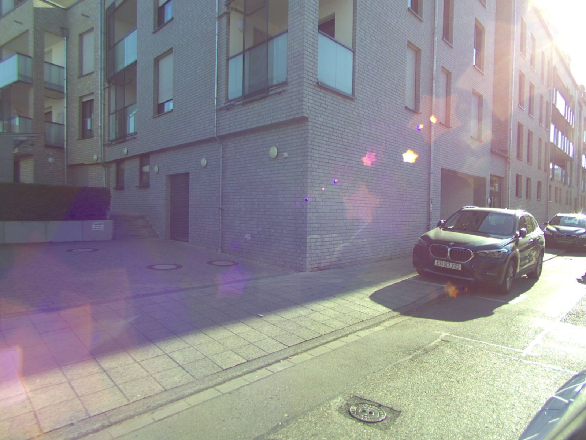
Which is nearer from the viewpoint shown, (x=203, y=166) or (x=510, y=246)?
(x=510, y=246)

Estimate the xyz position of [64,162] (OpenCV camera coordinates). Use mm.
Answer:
(-11344, -2755, 17400)

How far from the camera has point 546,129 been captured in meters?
26.8

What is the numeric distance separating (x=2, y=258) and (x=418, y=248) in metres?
8.78

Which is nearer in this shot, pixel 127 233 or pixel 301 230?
pixel 301 230

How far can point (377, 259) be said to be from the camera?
402 inches

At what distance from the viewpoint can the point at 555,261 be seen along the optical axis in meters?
12.8

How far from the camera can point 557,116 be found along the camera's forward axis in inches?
1338

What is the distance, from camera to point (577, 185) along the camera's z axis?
128 ft

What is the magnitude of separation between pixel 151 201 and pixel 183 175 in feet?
6.59

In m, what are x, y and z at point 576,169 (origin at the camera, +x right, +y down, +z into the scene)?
(28.14, -4.83, 37.91)

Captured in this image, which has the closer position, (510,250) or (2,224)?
(510,250)

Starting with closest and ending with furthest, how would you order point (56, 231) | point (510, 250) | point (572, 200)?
point (510, 250) → point (56, 231) → point (572, 200)

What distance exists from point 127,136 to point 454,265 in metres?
12.6

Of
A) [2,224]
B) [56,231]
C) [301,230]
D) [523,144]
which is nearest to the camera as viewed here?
[301,230]

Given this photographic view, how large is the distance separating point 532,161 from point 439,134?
14596mm

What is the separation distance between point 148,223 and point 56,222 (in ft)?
10.7

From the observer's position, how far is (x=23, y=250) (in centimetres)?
843

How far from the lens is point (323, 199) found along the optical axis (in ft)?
27.6

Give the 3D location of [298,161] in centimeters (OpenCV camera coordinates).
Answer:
(11, -127, 819)

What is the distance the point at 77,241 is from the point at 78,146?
8415mm

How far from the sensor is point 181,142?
11.3 m

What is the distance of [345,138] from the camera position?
902 cm
